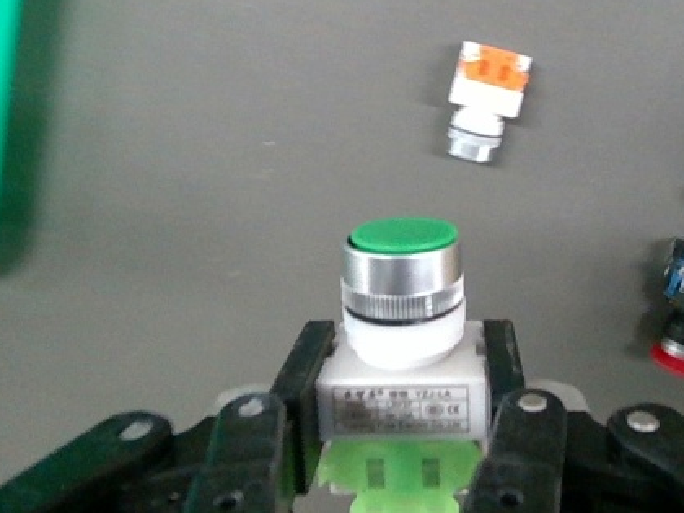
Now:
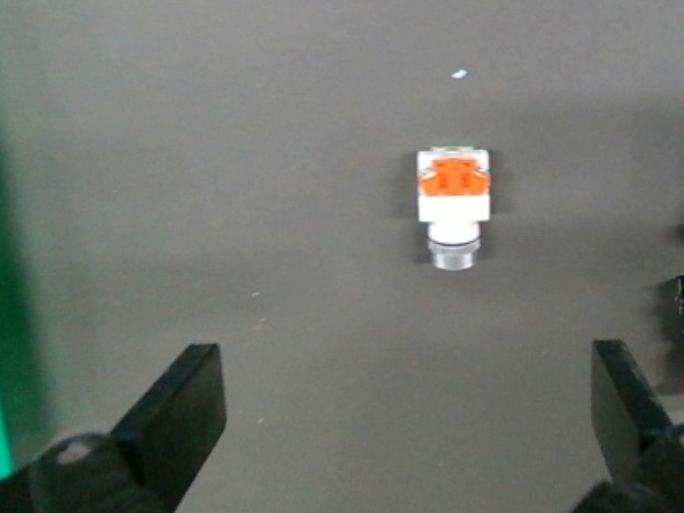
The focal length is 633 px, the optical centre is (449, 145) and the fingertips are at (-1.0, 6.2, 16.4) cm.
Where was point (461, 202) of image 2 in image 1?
[495, 93]
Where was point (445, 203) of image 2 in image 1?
[479, 90]
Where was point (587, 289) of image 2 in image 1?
[584, 224]
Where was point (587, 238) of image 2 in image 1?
[599, 174]
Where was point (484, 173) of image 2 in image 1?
[523, 72]
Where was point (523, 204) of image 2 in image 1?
[548, 123]
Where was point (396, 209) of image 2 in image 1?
[431, 96]
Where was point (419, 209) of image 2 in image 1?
[452, 91]
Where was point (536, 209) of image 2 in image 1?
[559, 131]
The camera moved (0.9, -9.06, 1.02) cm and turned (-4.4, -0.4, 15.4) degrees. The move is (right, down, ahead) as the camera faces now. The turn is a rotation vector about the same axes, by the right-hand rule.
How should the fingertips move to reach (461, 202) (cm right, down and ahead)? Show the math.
Same point in image 1: (495, 93)
Lens distortion: small
Corrected for the turn = (495, 93) rotated by (4.4, 0.4, -15.4) degrees = (478, 33)
Shift in y = 33 - 202 = -169 px
Pixels from centre = 33 - 145 = -112 px
Depth = (focal length * move down - pixels from centre * move ahead) / shift = (633 * (-9.06) - (-112) * 1.02) / (-169) = (-5734.98 - (-114.24)) / (-169) = -5620.74 / (-169) = 33.3 cm
Right of the camera = (x - centre x) * depth / focal length = (461 - 449) * 33.3 / 633 = 0.6 cm
Down from the camera = (y - centre y) * depth / focal length = (202 - 145) * 33.3 / 633 = 3.0 cm
From the fingertips = (right, down, depth) - fingertips = (0.6, 3.0, 33.3) - (-1.0, 6.2, 16.4) = (1.6, -3.2, 16.9) cm
If I closed now, would that point be between the fingertips? no
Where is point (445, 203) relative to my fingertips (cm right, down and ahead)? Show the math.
Same point in image 1: (479, 90)
Lens distortion: small
Corrected for the turn = (479, 90) rotated by (4.4, 0.4, -15.4) degrees = (461, 34)
Shift in y = 34 - 203 = -169 px
Pixels from centre = 34 - 145 = -111 px
Depth = (focal length * move down - pixels from centre * move ahead) / shift = (633 * (-9.06) - (-111) * 1.02) / (-169) = (-5734.98 - (-113.22)) / (-169) = -5621.76 / (-169) = 33.3 cm
Right of the camera = (x - centre x) * depth / focal length = (445 - 449) * 33.3 / 633 = -0.2 cm
Down from the camera = (y - centre y) * depth / focal length = (203 - 145) * 33.3 / 633 = 3.1 cm
From the fingertips = (right, down, depth) - fingertips = (-0.2, 3.1, 33.3) - (-1.0, 6.2, 16.4) = (0.8, -3.1, 16.9) cm
If I closed now, would that point be between the fingertips? no
